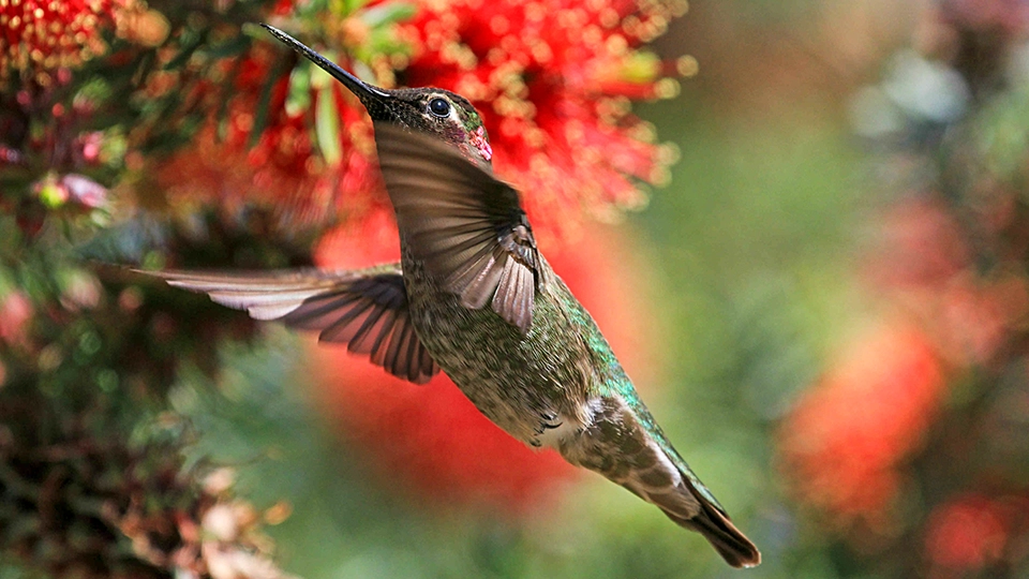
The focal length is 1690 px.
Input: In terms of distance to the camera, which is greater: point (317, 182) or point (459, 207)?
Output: Point (317, 182)
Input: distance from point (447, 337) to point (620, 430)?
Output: 2.7 cm
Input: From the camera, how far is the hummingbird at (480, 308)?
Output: 20.5 cm
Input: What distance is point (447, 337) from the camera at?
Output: 20.9 cm
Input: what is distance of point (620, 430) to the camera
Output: 21.8 cm
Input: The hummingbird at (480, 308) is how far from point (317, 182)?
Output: 3.8 cm
